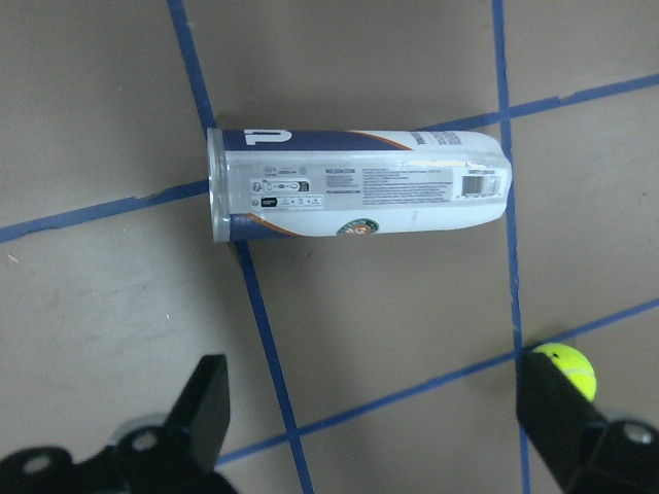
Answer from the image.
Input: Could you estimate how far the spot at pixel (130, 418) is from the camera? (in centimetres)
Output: Around 39.6 cm.
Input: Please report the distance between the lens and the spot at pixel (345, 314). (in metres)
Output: Around 0.423 m.
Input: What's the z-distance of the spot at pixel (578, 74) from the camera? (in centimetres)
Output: Around 41.6 cm.
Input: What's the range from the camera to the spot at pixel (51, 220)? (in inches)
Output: Around 13.2 in.
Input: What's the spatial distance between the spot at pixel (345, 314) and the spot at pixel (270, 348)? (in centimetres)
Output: Around 7.1 cm.
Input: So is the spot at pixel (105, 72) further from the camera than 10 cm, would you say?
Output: Yes.
